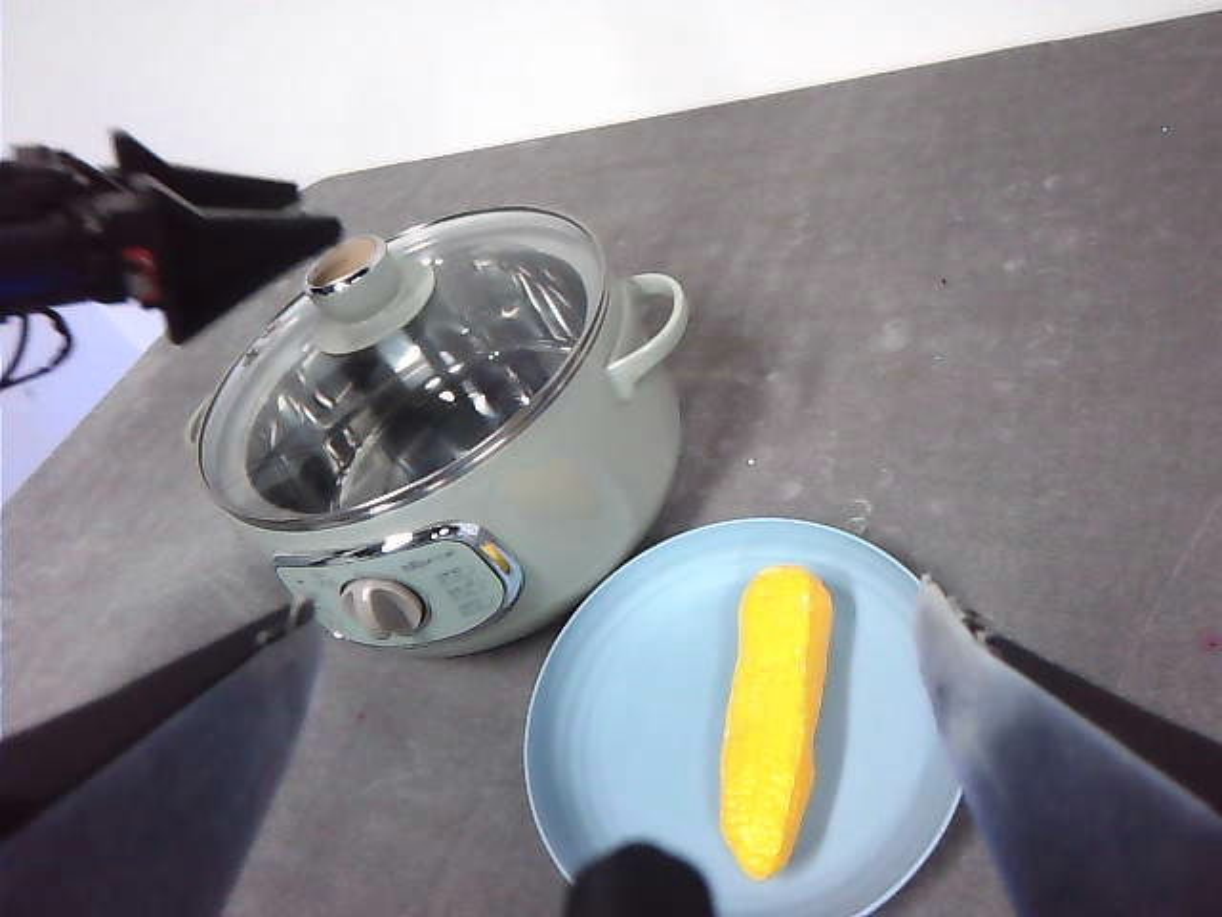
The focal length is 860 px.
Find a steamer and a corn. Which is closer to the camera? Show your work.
Steamer: pixel (554, 478), depth ≈ 40.0 cm
Corn: pixel (774, 713), depth ≈ 35.2 cm
Comparison: 35.2 < 40.0
Closer to the camera: corn
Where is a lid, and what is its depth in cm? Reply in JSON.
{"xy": [411, 363], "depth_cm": 52.7}
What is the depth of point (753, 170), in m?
0.713
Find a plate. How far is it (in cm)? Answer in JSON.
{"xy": [611, 746], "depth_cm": 40.5}
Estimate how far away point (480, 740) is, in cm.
43.8
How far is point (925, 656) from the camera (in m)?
0.131
